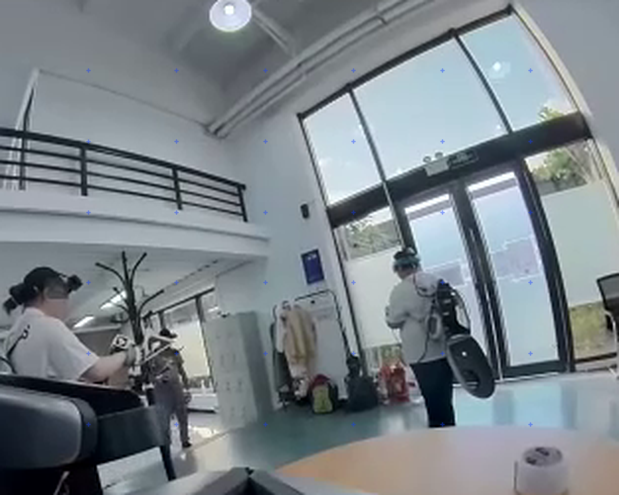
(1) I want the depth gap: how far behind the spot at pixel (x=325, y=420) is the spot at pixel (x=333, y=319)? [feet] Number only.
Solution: 2.3
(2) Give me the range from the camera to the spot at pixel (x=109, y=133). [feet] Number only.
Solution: 10.7
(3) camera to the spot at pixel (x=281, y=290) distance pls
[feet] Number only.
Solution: 14.0
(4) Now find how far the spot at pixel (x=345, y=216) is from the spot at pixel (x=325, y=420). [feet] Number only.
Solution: 8.7
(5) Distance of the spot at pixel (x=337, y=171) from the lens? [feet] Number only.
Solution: 14.4
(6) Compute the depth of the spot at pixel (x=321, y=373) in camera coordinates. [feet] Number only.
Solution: 12.1
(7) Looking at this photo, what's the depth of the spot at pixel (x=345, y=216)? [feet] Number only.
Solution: 13.9
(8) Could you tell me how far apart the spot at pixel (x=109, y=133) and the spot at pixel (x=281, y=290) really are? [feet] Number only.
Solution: 10.1
